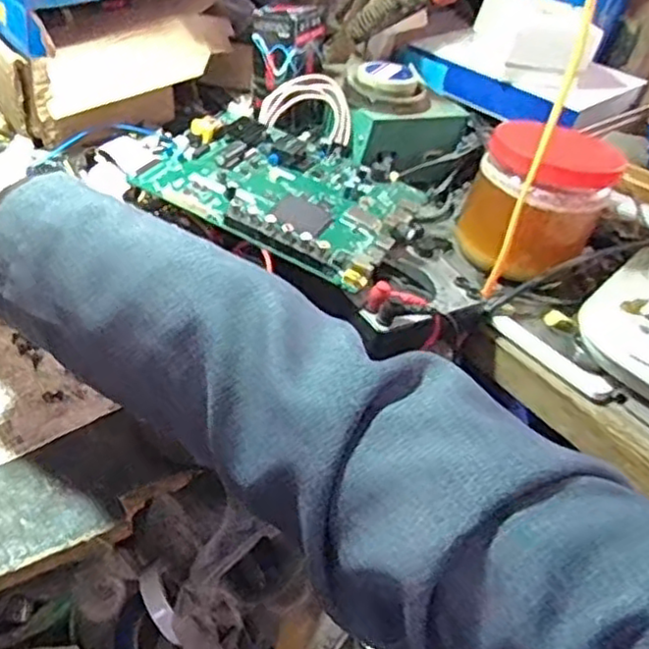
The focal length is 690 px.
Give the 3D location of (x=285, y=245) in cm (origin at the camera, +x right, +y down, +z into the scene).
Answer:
(-3.1, -5.6, 48.5)

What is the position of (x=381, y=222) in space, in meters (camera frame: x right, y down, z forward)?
(0.038, -0.080, 0.545)

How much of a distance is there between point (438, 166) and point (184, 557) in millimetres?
418

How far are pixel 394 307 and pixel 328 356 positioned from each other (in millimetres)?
182

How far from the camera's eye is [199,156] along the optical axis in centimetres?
55.6

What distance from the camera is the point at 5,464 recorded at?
380 mm

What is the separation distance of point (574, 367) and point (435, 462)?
0.978ft

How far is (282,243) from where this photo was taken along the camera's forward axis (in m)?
0.48

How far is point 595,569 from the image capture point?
9.81 inches

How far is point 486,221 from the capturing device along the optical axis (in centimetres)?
58.6

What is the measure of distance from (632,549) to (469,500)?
4.9 centimetres

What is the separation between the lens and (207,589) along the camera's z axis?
510 mm

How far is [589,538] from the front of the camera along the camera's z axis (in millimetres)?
257

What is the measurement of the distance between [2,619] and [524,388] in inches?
15.58

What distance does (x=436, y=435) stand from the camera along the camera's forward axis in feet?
0.91

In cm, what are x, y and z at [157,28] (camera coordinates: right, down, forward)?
(-15.4, -27.5, 60.2)

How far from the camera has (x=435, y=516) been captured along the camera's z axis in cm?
25.8
